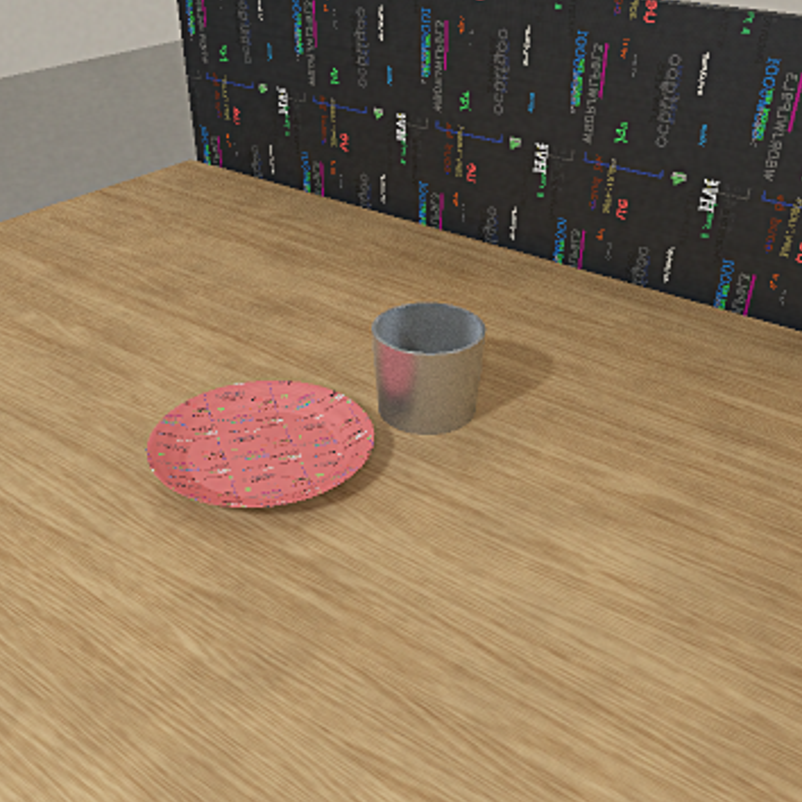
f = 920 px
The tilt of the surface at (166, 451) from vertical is 64 deg.
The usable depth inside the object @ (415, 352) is 7.7cm.
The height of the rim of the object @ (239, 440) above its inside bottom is 1.4cm.
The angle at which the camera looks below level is 32 deg.
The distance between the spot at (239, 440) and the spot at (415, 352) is 16.3cm.
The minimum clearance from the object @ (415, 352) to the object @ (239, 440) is 1.9cm.
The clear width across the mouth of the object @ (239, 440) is 17.7cm.
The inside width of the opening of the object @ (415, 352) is 8.8cm.
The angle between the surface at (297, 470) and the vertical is 90 deg.
